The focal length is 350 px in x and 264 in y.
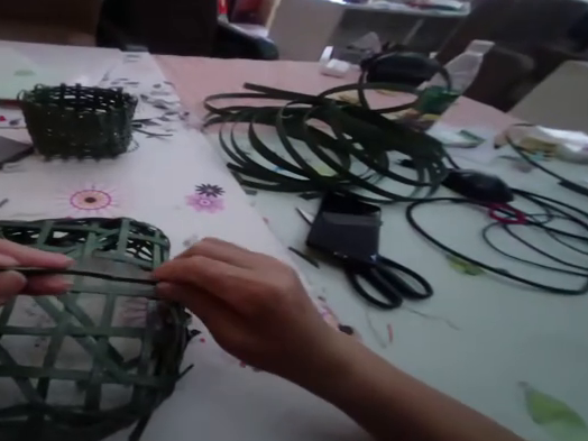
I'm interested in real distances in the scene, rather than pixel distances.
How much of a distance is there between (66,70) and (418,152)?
0.783m

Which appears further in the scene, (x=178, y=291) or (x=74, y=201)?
(x=74, y=201)

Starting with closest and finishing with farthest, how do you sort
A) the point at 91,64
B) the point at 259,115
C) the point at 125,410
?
1. the point at 125,410
2. the point at 259,115
3. the point at 91,64

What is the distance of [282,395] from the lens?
29.1 cm

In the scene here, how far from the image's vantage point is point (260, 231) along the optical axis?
45.4 cm

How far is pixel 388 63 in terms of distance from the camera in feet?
3.791

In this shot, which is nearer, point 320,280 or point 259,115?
point 320,280

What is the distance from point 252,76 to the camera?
3.128 ft

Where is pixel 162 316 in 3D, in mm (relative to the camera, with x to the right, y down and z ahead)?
(-88, 90, 234)

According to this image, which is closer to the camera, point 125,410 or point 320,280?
point 125,410

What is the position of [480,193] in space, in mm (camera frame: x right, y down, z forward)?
(270, -60, 703)

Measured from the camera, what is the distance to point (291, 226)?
1.586 feet

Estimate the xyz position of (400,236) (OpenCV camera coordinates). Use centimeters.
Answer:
(12.4, 2.5, 53.9)

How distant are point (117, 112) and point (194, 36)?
1313 millimetres

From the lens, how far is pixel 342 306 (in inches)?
16.02

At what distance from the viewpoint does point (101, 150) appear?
0.444 metres

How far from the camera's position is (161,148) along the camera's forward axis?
533mm

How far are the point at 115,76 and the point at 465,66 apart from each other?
2.318ft

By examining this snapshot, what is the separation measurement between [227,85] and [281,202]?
530 millimetres

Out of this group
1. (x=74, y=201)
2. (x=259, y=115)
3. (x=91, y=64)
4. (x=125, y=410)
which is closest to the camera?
(x=125, y=410)

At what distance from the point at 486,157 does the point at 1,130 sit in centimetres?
90.6

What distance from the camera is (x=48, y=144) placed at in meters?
0.409

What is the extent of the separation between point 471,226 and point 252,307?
0.497 metres
